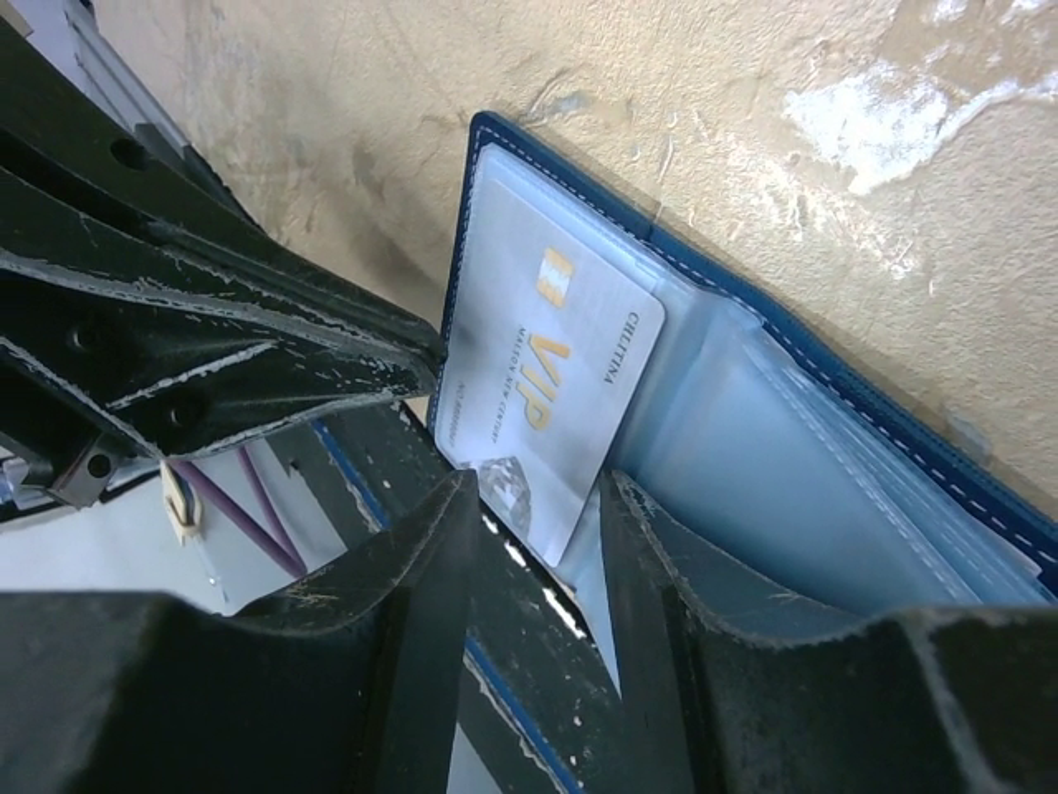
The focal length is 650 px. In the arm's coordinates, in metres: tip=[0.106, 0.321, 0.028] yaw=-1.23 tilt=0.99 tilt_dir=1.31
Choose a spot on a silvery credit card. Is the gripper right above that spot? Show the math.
Silvery credit card: at (552, 334)
Going straight down, the gripper lands at: (567, 473)
Error right in the image: about -0.003 m
Error up in the image: about 0.034 m
Image right, in the arm's axes = (cos(yaw), sin(yaw)) = (cos(-1.23), sin(-1.23)) = (0.334, -0.942)
Image up, in the arm's axes = (-sin(yaw), cos(yaw)) = (0.942, 0.334)
Move = error right * image right + error up * image up = -0.003 * (0.334, -0.942) + 0.034 * (0.942, 0.334) = (0.031, 0.014) m
Goal = tip + move = (0.106, 0.321) + (0.031, 0.014) = (0.137, 0.335) m
Distance to move = sqrt(0.031^2 + 0.014^2) = 0.034 m
Lined up (within 0.02 m)? 0.034 >= 0.02, so no
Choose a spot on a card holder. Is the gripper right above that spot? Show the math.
Card holder: at (799, 472)
Going straight down, the gripper lands at: (567, 473)
Error right in the image: about 0.056 m
Error up in the image: about 0.025 m
Image right, in the arm's axes = (cos(yaw), sin(yaw)) = (cos(-1.23), sin(-1.23)) = (0.334, -0.942)
Image up, in the arm's axes = (-sin(yaw), cos(yaw)) = (0.942, 0.334)
Move = error right * image right + error up * image up = 0.056 * (0.334, -0.942) + 0.025 * (0.942, 0.334) = (0.042, -0.044) m
Goal = tip + move = (0.106, 0.321) + (0.042, -0.044) = (0.148, 0.277) m
Distance to move = sqrt(0.042^2 + (-0.044)^2) = 0.061 m
Lined up (within 0.02 m)? 0.061 >= 0.02, so no
